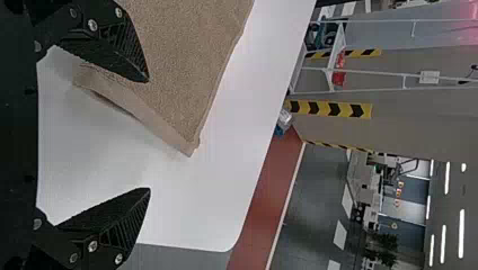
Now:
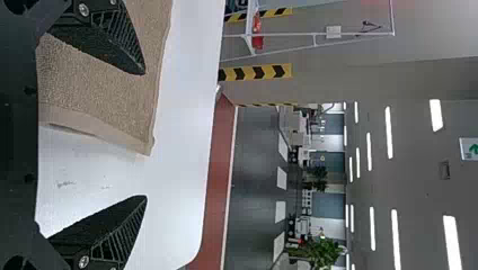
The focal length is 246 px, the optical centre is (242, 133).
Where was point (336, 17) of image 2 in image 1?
[435, 62]
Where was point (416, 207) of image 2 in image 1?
out of view
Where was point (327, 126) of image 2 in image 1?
[405, 191]
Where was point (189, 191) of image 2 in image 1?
[238, 173]
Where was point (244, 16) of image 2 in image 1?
[328, 54]
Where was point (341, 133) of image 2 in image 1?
[422, 203]
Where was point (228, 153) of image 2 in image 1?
[286, 188]
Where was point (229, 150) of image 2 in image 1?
[288, 185]
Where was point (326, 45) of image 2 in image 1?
[418, 89]
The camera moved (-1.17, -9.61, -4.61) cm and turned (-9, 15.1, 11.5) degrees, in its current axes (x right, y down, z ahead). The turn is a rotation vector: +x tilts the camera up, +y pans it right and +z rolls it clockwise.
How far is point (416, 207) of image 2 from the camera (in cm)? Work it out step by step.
In image 1: out of view, so can't triangulate
Depth by eye ≈ 426.5 cm
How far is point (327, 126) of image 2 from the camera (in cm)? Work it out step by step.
In image 1: (405, 191)
Lens distortion: small
Corrected for the turn = (405, 191) rotated by (9, -15.1, -11.5) degrees = (326, 124)
Parallax in y = 124 − 126 = -2 px, too small to triangulate
Depth by eye ≈ 1192.0 cm
